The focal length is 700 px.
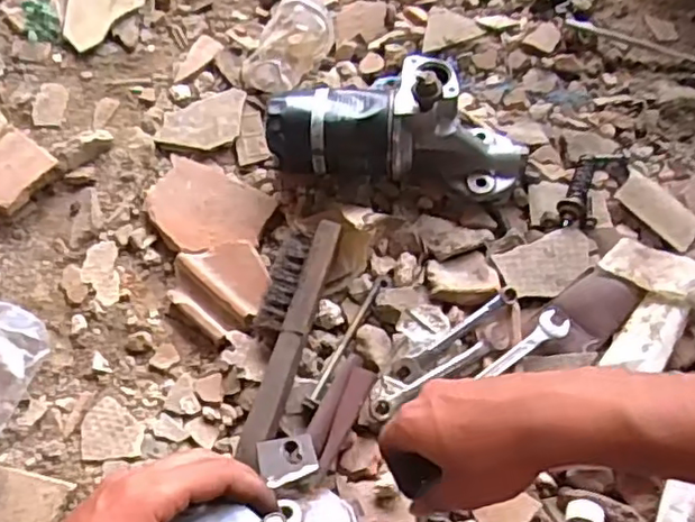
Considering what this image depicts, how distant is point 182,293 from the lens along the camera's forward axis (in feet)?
1.983

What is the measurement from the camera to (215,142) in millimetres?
683

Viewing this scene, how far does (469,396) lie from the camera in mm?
380

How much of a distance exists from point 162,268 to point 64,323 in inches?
3.75

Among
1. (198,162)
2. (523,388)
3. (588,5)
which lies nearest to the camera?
(523,388)

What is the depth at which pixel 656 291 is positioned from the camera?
0.603 metres

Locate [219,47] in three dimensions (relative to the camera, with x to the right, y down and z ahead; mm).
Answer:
(-135, -223, 742)

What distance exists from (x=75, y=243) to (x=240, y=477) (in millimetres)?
348

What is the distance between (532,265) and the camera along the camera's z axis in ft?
2.064

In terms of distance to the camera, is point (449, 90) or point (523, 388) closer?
point (523, 388)

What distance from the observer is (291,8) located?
71.5 centimetres

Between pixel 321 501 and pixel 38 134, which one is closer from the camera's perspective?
pixel 321 501

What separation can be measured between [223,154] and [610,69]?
414 millimetres

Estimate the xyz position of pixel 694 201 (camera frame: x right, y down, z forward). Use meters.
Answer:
(0.325, -0.055, 0.666)

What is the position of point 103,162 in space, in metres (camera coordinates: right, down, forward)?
(-0.228, -0.092, 0.653)

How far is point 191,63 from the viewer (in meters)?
0.731

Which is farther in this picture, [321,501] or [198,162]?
[198,162]

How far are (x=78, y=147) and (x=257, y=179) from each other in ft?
0.548

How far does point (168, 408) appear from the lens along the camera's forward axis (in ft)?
1.860

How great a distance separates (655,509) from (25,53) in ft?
2.343

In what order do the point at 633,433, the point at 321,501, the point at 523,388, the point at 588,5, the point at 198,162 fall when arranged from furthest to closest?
the point at 588,5 > the point at 198,162 > the point at 321,501 > the point at 523,388 > the point at 633,433

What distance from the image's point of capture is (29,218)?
2.057ft

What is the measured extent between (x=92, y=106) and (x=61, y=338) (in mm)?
246
